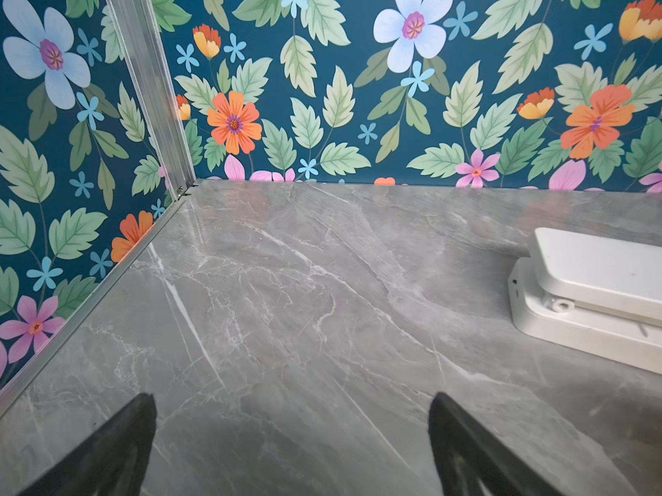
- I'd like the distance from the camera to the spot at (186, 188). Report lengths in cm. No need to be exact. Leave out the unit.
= 47
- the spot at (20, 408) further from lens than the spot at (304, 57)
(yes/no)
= no
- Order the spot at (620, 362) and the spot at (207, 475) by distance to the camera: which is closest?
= spot at (207, 475)
